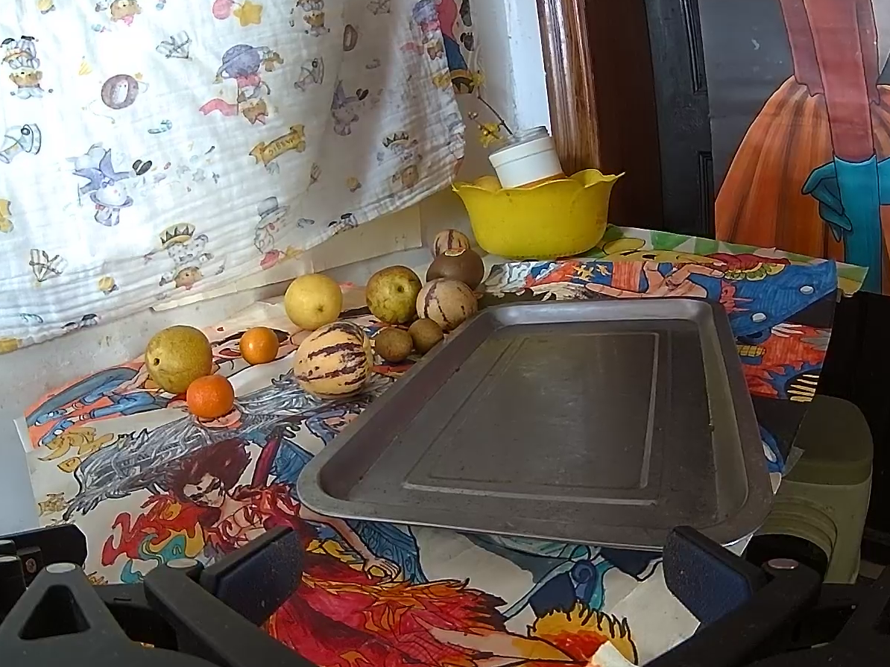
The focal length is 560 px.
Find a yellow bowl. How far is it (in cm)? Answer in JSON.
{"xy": [552, 217], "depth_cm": 62.1}
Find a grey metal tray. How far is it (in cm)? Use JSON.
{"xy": [607, 422], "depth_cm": 29.0}
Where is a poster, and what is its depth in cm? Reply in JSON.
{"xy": [868, 19], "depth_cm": 54.5}
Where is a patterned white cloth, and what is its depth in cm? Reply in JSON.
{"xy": [139, 93], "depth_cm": 36.7}
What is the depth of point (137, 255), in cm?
40.7
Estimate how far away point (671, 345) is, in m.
0.37
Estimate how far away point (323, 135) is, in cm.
53.9
